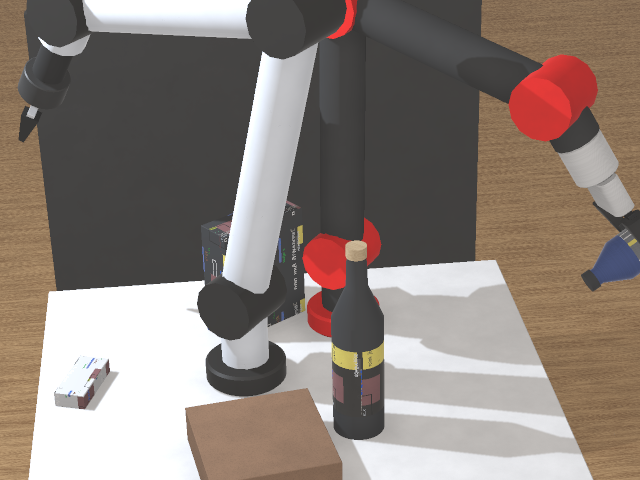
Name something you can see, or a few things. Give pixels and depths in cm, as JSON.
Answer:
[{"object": "bottle", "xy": [615, 261], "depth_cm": 216.6}]

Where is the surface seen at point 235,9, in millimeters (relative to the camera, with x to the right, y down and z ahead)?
(-114, -311, 2057)

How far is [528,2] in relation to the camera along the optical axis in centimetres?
599.0

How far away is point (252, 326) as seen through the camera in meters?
2.285

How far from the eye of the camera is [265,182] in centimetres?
216.3

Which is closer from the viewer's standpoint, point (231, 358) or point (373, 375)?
point (373, 375)

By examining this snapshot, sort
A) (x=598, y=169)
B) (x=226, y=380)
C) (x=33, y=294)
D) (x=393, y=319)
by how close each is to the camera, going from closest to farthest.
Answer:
(x=598, y=169) → (x=226, y=380) → (x=393, y=319) → (x=33, y=294)

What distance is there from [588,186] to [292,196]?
85.7cm

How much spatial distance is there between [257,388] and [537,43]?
3.496m

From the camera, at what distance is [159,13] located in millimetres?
2120

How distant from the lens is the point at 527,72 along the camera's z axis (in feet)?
6.841

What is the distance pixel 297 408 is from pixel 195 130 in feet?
2.487

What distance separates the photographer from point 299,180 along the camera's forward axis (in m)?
2.854

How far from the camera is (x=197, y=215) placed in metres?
2.865

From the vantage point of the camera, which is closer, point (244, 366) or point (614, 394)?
point (244, 366)

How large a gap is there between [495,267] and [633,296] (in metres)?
1.316

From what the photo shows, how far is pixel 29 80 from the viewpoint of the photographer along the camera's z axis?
2316mm

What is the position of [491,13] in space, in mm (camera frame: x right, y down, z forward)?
(662, -875, 5884)
